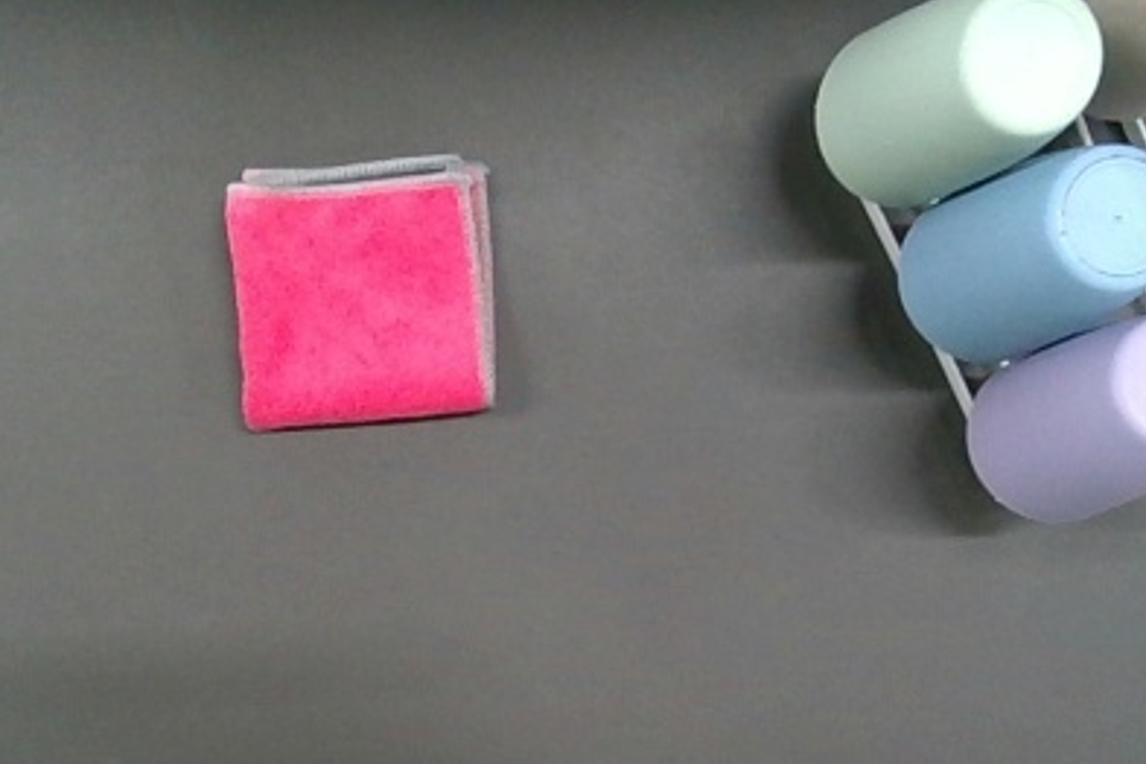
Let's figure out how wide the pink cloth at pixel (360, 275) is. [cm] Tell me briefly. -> The width across the pink cloth at pixel (360, 275) works out to 12.0 cm.
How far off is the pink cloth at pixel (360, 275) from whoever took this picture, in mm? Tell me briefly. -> The depth of the pink cloth at pixel (360, 275) is 539 mm.
